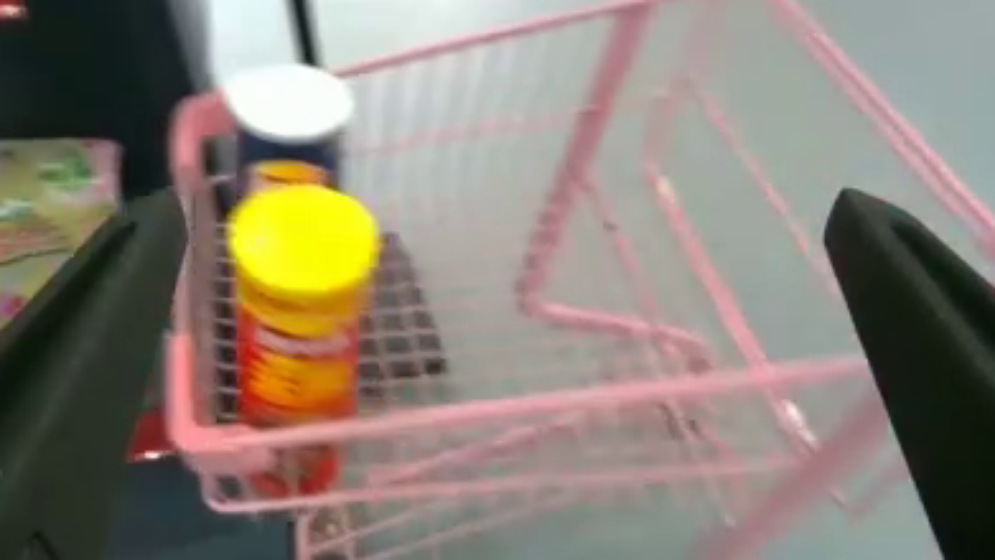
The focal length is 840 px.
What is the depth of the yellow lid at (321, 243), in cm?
39.4
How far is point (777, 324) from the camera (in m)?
1.44
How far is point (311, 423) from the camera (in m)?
0.47
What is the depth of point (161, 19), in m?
0.63
